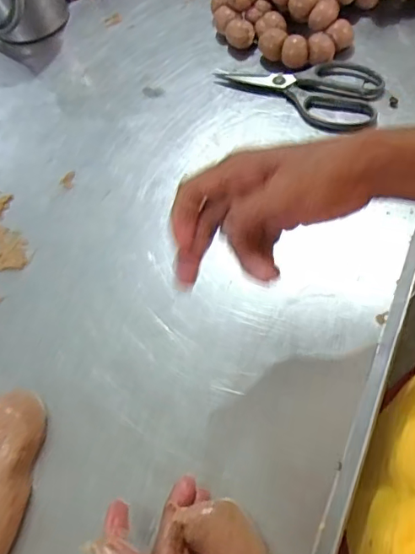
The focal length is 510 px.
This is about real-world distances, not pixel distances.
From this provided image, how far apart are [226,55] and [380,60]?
197 millimetres

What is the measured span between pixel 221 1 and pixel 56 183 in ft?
1.015

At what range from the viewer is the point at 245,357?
0.470 m

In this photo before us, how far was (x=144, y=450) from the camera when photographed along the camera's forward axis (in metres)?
0.451

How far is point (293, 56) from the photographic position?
1.914ft

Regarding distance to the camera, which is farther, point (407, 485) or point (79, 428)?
point (79, 428)

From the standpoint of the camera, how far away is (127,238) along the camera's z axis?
54.2 centimetres

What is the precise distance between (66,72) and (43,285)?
291 millimetres

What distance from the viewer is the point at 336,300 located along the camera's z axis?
478 millimetres

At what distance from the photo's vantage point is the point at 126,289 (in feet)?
1.704

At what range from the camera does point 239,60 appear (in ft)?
2.016

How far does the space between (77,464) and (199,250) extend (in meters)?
0.226

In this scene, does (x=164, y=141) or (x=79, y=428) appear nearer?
(x=79, y=428)

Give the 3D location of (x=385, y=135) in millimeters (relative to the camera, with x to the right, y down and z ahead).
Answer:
(115, -91, 311)

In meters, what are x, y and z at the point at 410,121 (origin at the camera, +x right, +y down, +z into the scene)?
(0.233, -0.178, 0.546)

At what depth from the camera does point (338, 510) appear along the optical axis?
40.6 cm

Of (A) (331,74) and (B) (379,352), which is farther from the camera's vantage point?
(A) (331,74)

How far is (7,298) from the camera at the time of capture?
53.3 cm

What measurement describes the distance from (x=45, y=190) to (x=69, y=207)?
0.039 metres

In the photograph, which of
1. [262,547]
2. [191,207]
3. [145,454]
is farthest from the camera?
[145,454]

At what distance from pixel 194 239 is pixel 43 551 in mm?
268

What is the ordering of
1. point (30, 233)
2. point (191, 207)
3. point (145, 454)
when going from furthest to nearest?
1. point (30, 233)
2. point (145, 454)
3. point (191, 207)

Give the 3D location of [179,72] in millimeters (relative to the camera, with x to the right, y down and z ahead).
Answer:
(-37, -257, 621)
